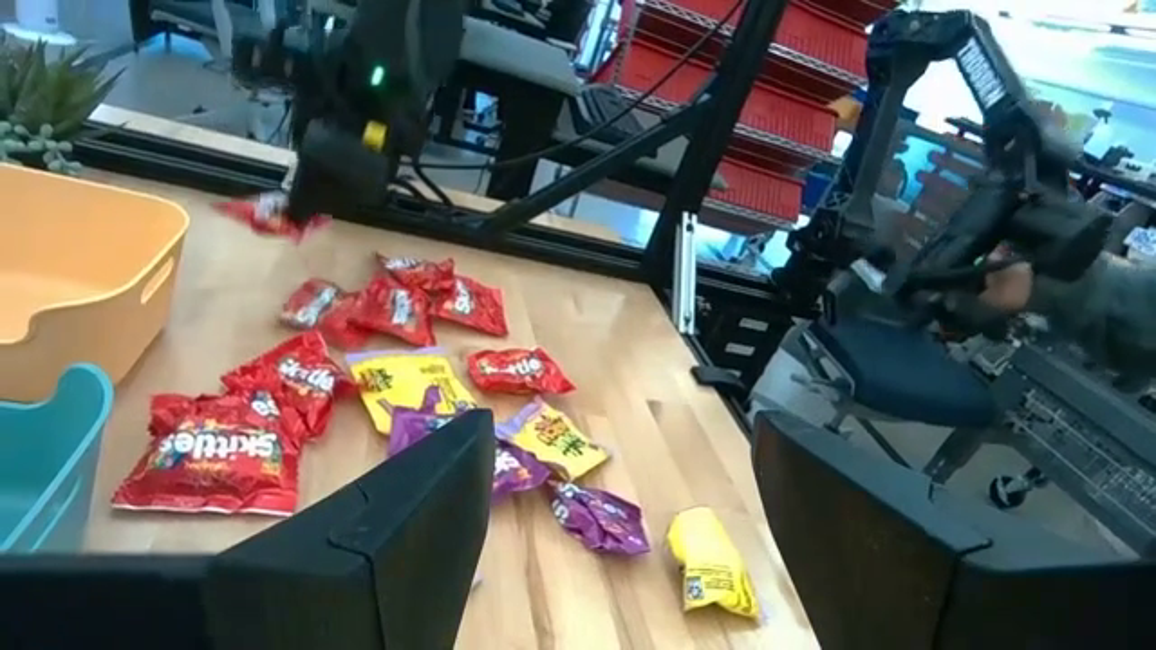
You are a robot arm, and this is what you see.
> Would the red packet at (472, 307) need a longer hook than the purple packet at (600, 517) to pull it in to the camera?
yes
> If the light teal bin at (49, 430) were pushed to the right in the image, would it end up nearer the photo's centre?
yes
